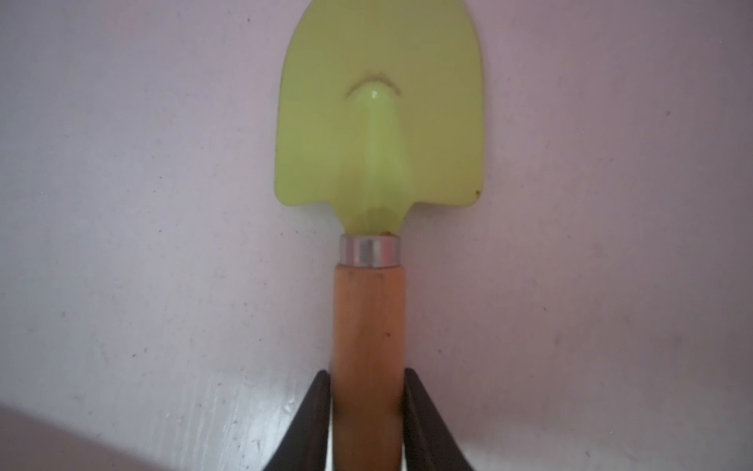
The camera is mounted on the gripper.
From the wrist camera view, how far is the green-bladed shovel seen at (379, 122) from the fingertips? -> Approximately 0.08 meters.
